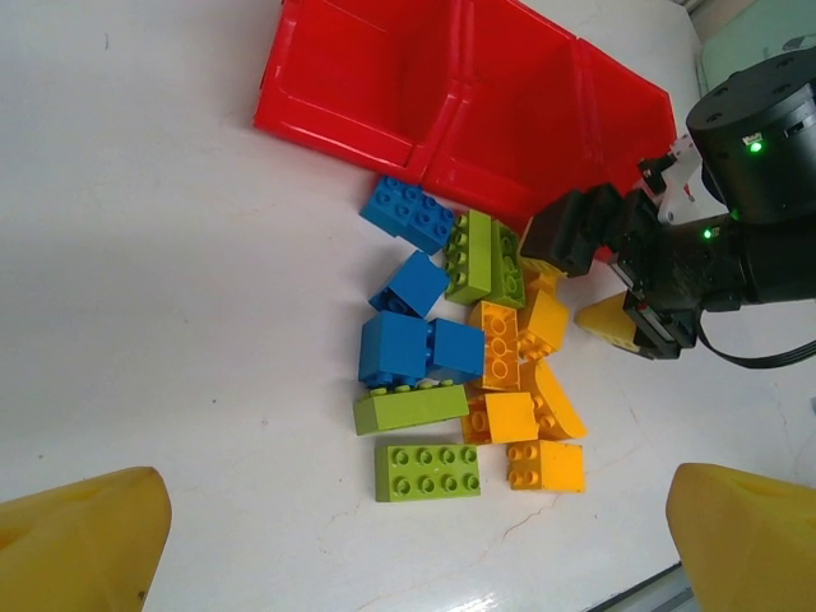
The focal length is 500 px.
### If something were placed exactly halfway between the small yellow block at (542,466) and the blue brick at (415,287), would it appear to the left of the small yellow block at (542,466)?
yes

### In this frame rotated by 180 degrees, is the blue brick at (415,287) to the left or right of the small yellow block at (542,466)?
right

